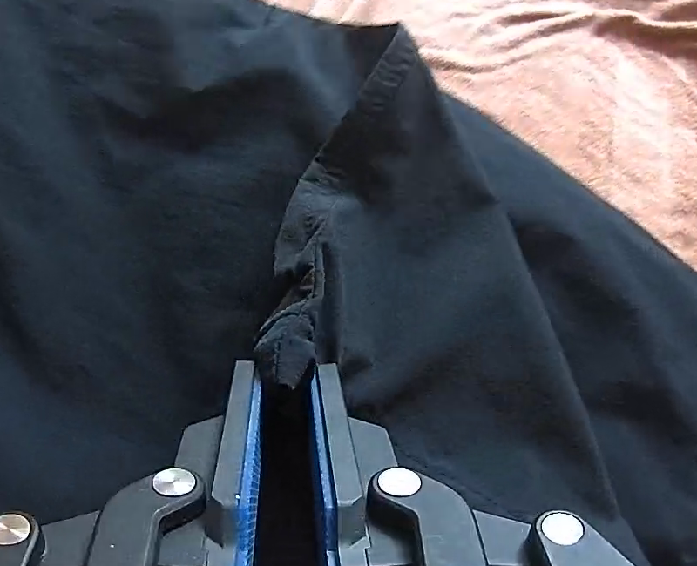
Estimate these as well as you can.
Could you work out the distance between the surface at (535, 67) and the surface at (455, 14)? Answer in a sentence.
The surface at (455, 14) lies at a distance from the surface at (535, 67) of about 5.2 cm.
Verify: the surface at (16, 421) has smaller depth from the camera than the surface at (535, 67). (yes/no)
Yes
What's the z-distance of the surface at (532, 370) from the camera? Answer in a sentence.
The surface at (532, 370) has a depth from the camera of 13.8 cm.
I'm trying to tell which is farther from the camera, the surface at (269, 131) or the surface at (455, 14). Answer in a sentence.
Out of the surface at (269, 131) and the surface at (455, 14), the one further from the camera is the surface at (455, 14).
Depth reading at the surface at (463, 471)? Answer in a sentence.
The surface at (463, 471) appears at a camera distance of 13.1 cm.
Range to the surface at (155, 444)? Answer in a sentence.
The camera sees the surface at (155, 444) at a depth of 13.0 cm.
